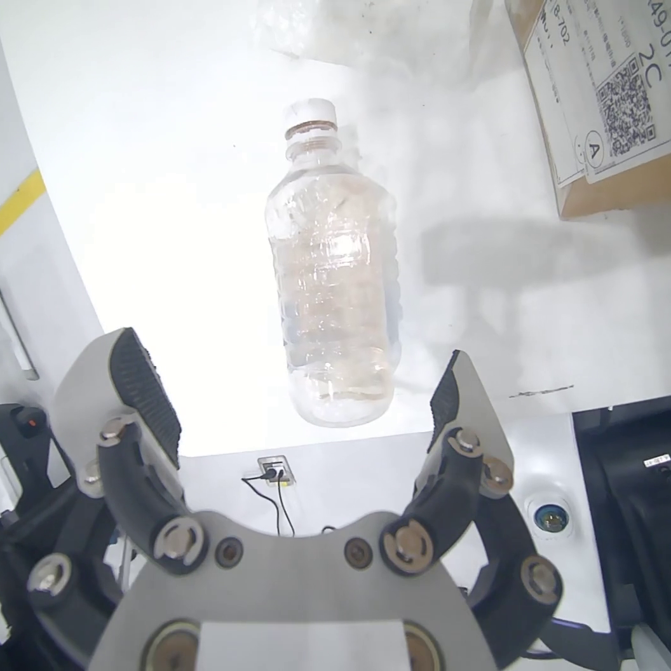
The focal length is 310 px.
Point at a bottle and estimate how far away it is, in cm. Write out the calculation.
Location: (335, 279)
Edges: (323, 99), (343, 427)
Size in pixels = √((343 - 323)² + (427 - 99)²) = 329 px
Actual size ≈ 18.0 cm
Depth = focal length × actual size / size in pixels = 310 × 18.0 / 329 = 17.0 cm
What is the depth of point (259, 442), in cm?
27.8
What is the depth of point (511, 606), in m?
0.057
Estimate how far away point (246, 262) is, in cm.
23.7
